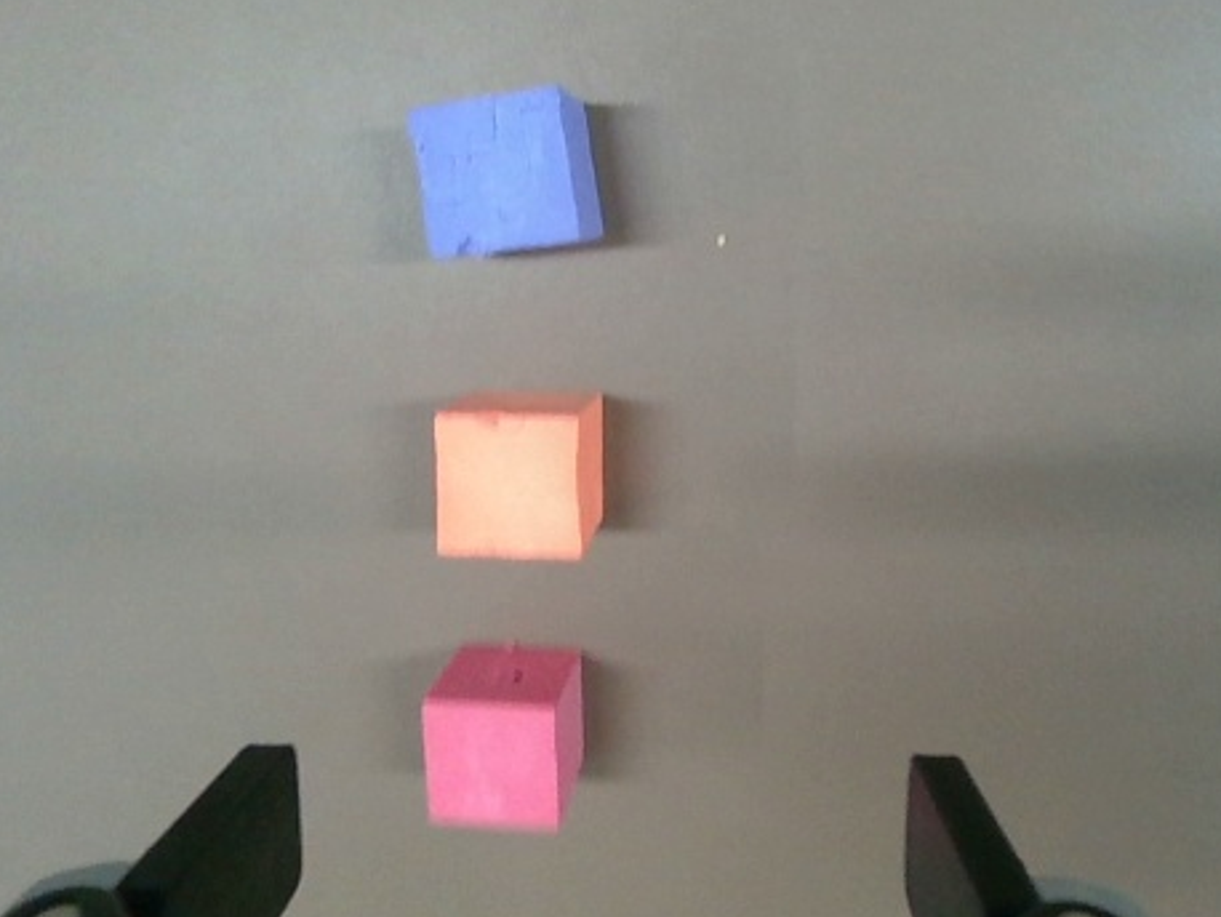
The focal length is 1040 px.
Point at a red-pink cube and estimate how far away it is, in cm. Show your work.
Position in the image: (505, 710)
Endpoints: (502, 646), (502, 827)
Size in pixels = 827 − 646 = 181 px
Physical size ≈ 8.2 cm
Depth = focal length × physical size ÷ size in pixels = 1040 × 8.2 ÷ 181 = 47.1 cm
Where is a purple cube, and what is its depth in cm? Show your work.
Position in the image: (505, 158)
Endpoints: (493, 97), (519, 249)
Size in pixels = √((519 − 493)² + (249 − 97)²) = 154 px
Physical size ≈ 5.8 cm
Depth = focal length × physical size ÷ size in pixels = 1040 × 5.8 ÷ 154 = 39.2 cm
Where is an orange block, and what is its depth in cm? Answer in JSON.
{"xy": [515, 451], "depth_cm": 41.9}
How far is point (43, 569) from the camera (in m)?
0.52
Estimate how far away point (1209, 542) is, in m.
0.46
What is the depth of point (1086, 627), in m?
0.47
